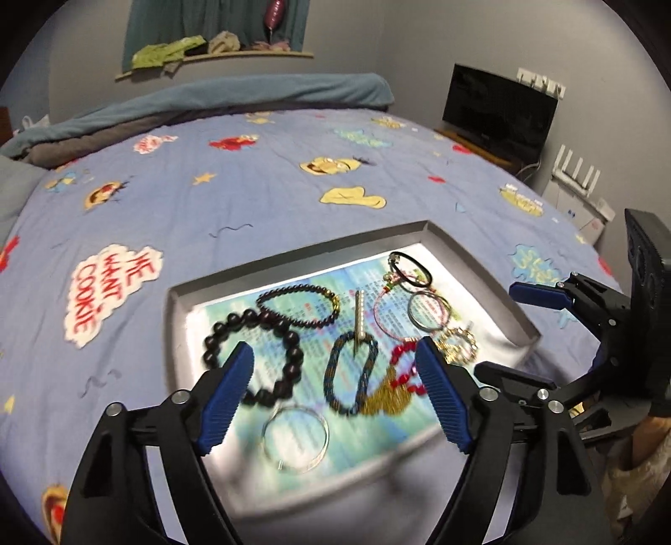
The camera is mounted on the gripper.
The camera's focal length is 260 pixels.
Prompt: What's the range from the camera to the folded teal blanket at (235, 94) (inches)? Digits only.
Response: 29.9

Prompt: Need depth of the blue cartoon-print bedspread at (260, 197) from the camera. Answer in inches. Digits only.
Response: 14.2

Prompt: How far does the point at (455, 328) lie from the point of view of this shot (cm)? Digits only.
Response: 22.7

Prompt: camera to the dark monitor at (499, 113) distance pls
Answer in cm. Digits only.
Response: 102.1

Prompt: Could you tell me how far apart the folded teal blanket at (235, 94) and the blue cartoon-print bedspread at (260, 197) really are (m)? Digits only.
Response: 0.758

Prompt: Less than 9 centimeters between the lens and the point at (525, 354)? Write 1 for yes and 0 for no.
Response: 0

